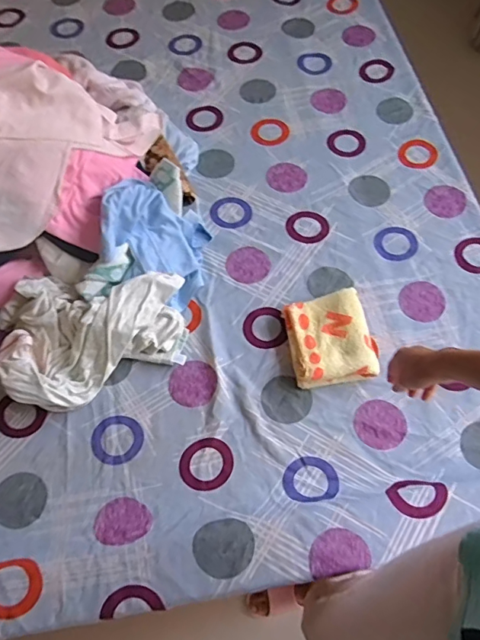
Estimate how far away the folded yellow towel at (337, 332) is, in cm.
94.1
